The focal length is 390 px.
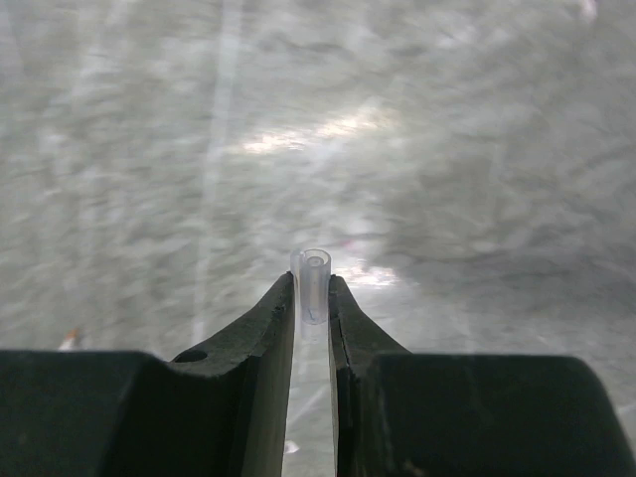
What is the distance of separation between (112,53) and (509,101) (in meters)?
0.222

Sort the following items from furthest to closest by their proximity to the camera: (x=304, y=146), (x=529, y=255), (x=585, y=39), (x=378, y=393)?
(x=304, y=146) > (x=529, y=255) > (x=585, y=39) > (x=378, y=393)

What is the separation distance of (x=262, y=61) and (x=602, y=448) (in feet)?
0.663

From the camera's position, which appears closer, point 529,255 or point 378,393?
point 378,393

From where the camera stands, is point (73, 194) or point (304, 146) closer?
point (304, 146)

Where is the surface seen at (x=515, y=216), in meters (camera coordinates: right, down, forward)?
(0.080, -0.009, 0.164)

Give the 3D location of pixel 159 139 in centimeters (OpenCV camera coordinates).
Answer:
(-9.9, -5.8, 23.1)

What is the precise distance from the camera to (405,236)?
184 millimetres

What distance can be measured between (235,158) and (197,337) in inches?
4.73

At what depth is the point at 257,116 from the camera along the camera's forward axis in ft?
0.663

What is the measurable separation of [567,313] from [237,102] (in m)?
0.186

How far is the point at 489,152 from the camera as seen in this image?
0.163 m

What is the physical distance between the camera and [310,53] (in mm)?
184

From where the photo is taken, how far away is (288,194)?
0.671 feet

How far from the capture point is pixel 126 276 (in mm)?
268

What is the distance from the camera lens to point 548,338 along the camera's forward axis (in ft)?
0.554

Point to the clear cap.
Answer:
[314, 278]

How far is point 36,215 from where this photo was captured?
0.965 ft
